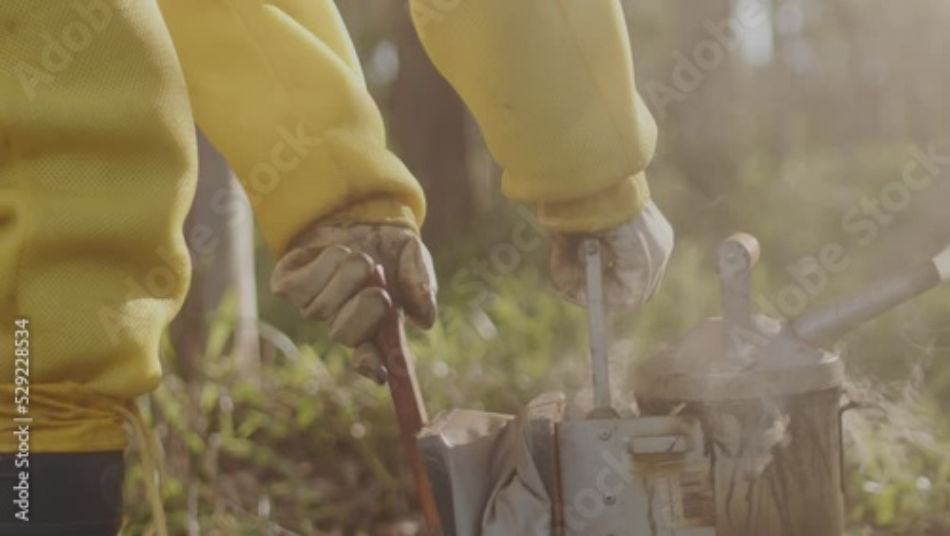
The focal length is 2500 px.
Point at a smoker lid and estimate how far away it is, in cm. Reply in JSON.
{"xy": [738, 371], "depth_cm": 160.6}
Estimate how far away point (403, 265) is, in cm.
168.0
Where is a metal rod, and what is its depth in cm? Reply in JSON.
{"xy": [597, 325], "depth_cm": 163.8}
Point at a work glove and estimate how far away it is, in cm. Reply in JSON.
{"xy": [350, 289], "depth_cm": 165.6}
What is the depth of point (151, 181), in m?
1.40
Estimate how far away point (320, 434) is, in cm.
233.9
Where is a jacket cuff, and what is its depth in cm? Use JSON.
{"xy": [597, 208], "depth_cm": 164.9}
